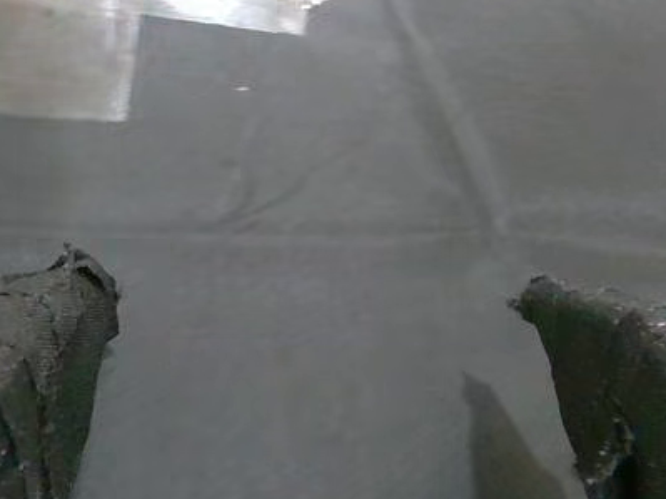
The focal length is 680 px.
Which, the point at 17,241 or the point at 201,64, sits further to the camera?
the point at 201,64

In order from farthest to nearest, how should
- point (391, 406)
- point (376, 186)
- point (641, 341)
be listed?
point (376, 186) > point (391, 406) > point (641, 341)

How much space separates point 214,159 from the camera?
158 millimetres

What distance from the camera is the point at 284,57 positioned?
0.627 feet

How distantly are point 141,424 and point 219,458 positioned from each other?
0.014 metres

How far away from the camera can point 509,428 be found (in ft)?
0.433

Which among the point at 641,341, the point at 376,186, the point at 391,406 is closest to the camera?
the point at 641,341

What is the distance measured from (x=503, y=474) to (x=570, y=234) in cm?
7.1

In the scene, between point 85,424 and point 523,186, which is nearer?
point 85,424

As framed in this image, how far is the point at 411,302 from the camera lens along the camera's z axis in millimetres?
145

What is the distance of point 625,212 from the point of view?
18.5 centimetres

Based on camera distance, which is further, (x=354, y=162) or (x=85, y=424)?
(x=354, y=162)

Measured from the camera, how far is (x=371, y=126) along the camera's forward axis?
7.14 inches

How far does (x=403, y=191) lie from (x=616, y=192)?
63 millimetres

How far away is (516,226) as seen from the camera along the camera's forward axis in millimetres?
170

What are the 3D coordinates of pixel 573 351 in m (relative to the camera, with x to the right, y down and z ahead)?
(0.033, 0.014, 0.097)

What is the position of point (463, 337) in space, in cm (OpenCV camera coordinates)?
(2.6, 1.8, 14.3)

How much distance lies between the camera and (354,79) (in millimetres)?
193

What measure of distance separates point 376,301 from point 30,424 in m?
0.083

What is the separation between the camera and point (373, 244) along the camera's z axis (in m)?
0.154

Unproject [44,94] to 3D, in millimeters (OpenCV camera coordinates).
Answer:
(-69, -37, 156)

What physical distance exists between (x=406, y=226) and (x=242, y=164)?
0.041 meters

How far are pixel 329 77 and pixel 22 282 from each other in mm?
124
